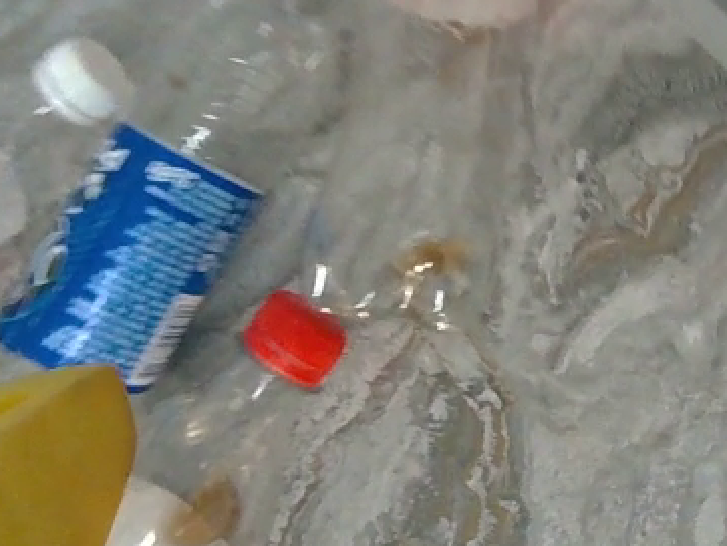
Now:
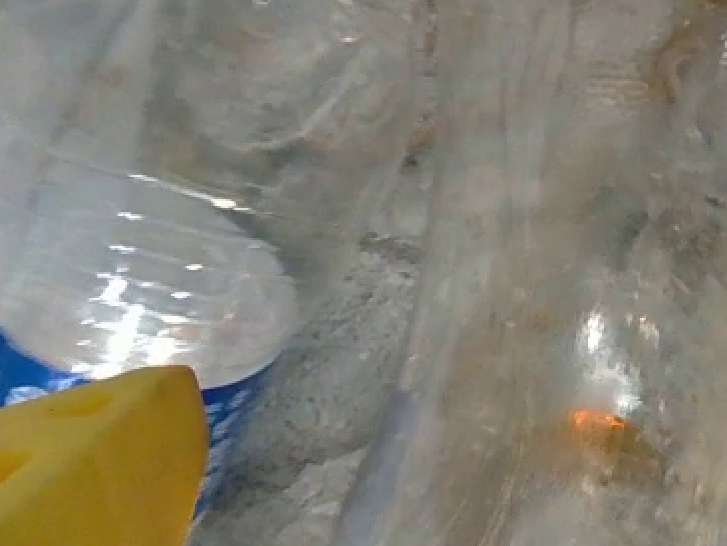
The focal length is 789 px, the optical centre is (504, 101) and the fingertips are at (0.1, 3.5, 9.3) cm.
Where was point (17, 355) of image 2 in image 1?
[159, 148]
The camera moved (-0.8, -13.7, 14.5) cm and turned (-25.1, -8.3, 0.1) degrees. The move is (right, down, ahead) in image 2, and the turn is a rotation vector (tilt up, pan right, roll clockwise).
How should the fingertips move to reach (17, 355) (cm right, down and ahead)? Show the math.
In image 1: (159, 148)
Lens distortion: small
Corrected for the turn = (159, 148) rotated by (25.1, 8.3, -0.1) degrees = (270, -206)
Parallax in y = -206 - 355 = -561 px
Pixels from centre = -206 - 101 = -307 px
Depth = (focal length * move down - pixels from centre * move ahead) / parallax = (789 * (-13.7) - (-307) * 14.5) / (-561) = (-10809.3 - (-4451.5)) / (-561) = -6357.8 / (-561) = 11.3 cm
Right of the camera = (x - centre x) * depth / focal length = (17 - 504) * 11.3 / 789 = -7.0 cm
Down from the camera = (y - centre y) * depth / focal length = (355 - 101) * 11.3 / 789 = 3.6 cm
Offset = (right, down, depth) - fingertips = (-7.0, 3.6, 11.3) - (0.1, 3.5, 9.3) = (-7.1, 0.1, 2.0) cm
Between the fingers? no
